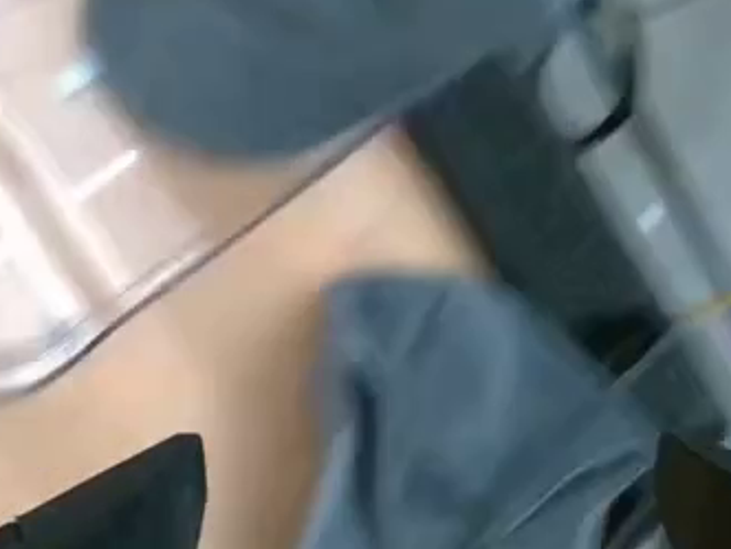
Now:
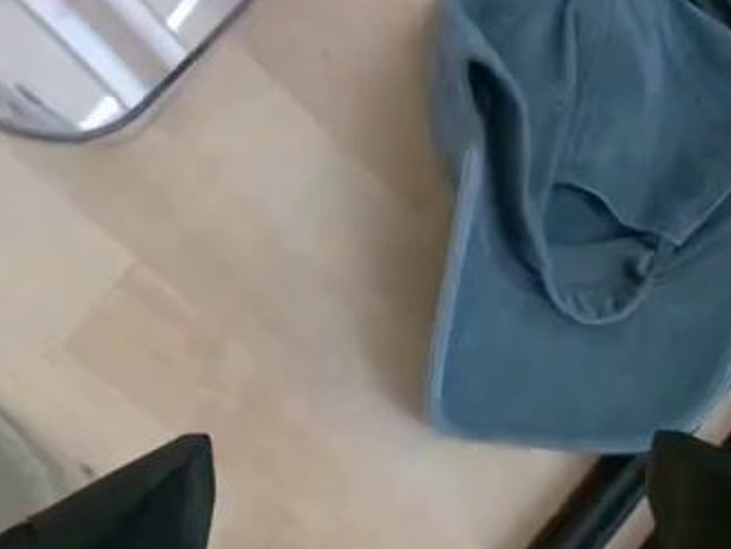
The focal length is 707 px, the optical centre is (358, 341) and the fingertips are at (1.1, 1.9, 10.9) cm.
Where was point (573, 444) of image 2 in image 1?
out of view
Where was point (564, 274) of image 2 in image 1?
[409, 544]
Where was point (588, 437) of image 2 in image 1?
out of view
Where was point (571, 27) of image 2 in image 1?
[437, 331]
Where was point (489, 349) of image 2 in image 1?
out of view
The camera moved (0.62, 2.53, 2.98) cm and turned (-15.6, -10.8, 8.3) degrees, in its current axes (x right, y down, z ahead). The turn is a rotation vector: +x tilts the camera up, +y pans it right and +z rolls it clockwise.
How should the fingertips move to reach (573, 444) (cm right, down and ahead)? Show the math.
In image 1: out of view, so can't triangulate
Depth: about 33.2 cm
Right of the camera = (x - centre x) * depth / focal length = (573 - 358) * 33.2 / 707 = 10.1 cm
Down from the camera = (y - centre y) * depth / focal length = (444 - 341) * 33.2 / 707 = 4.8 cm
From the fingertips = (right, down, depth) - fingertips = (10.1, 4.8, 33.2) - (1.1, 1.9, 10.9) = (9.0, 2.9, 22.3) cm
Between the fingers? no
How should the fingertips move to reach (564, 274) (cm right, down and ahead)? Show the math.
In image 1: (409, 544)
Lens distortion: small
Corrected for the turn = (409, 544) rotated by (15.6, 10.8, -8.3) degrees = (557, 331)
Parallax in y = 331 - 274 = 57 px
Pixels from centre = 331 - 341 = -10 px
Depth = (focal length * move down - pixels from centre * move ahead) / parallax = (707 * 2.53 - (-10) * 2.98) / 57 = (1788.71 - (-29.8)) / 57 = 1818.51 / 57 = 31.9 cm
Right of the camera = (x - centre x) * depth / focal length = (564 - 358) * 31.9 / 707 = 9.3 cm
Down from the camera = (y - centre y) * depth / focal length = (274 - 341) * 31.9 / 707 = -3.0 cm
From the fingertips = (right, down, depth) - fingertips = (9.3, -3.0, 31.9) - (1.1, 1.9, 10.9) = (8.2, -4.9, 21.0) cm
Between the fingers? no
